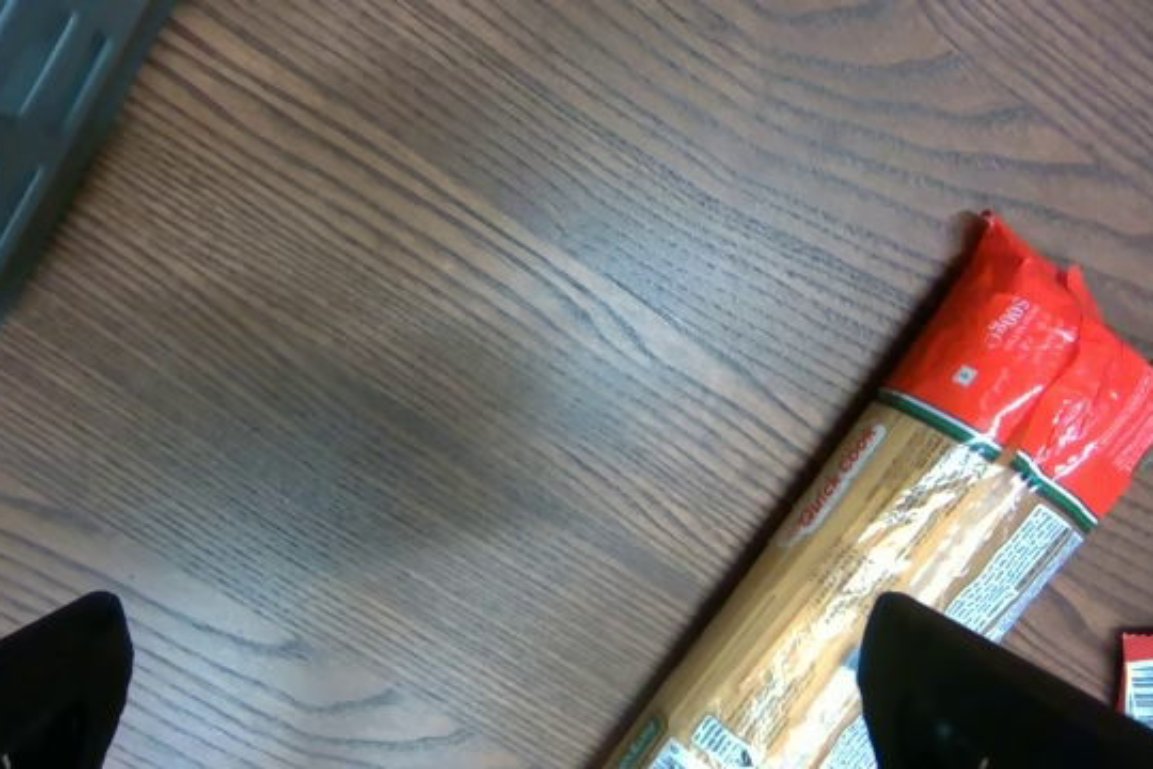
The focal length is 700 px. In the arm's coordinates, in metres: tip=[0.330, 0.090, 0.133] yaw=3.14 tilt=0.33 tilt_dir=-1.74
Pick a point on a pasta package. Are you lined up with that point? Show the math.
Pasta package: at (978, 471)
Spot straight below the gripper: (459, 430)
Gap right in the picture ≈ 0.164 m
Gap up in the picture ≈ -0.008 m
Picture right, in the arm's axes = (cos(yaw), sin(yaw)) = (cos(3.14), sin(3.14)) = (-1.000, 0.002)
Picture up, in the arm's axes = (-sin(yaw), cos(yaw)) = (-0.002, -1.000)
Move = gap right × picture right + gap up × picture up = 0.164 × (-1.000, 0.002) + (-0.008) × (-0.002, -1.000) = (-0.164, 0.008) m
Target = tip + move = (0.330, 0.090) + (-0.164, 0.008) = (0.166, 0.098) m
Length of the move = √((-0.164)² + 0.008²) = 0.164 m
Lined up (within 0.02 m)? 0.164 ≥ 0.02, so no
